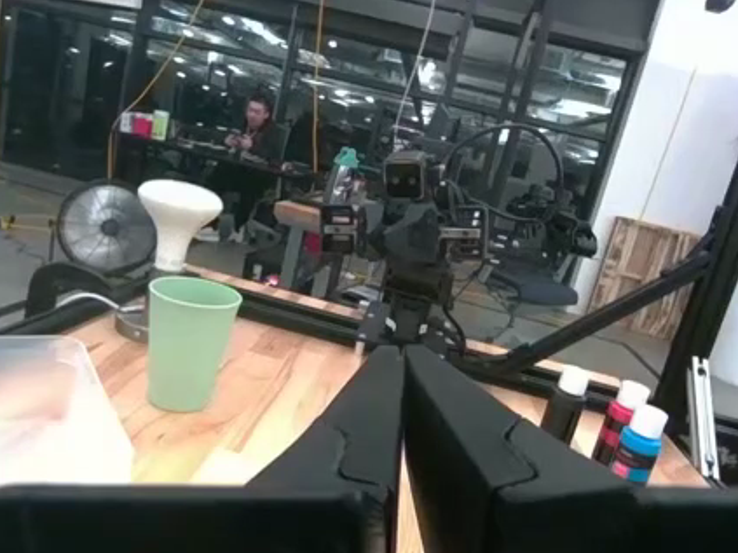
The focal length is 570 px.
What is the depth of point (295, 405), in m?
0.574
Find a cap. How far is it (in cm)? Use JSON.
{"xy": [635, 393], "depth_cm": 56.5}
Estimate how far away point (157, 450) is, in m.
0.445
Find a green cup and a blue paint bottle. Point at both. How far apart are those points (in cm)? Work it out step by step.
Green cup: pixel (198, 327), depth ≈ 48.1 cm
Blue paint bottle: pixel (639, 445), depth ≈ 50.5 cm
Difference across the image ≈ 40.5 cm
Depth difference = 50.5 - 48.1 = 2.4 cm
Straight-line distance = sqrt(difference across the image^2 + depth difference^2) = sqrt(40.5^2 + 2.4^2) = 40.6 cm
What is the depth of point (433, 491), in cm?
8.2
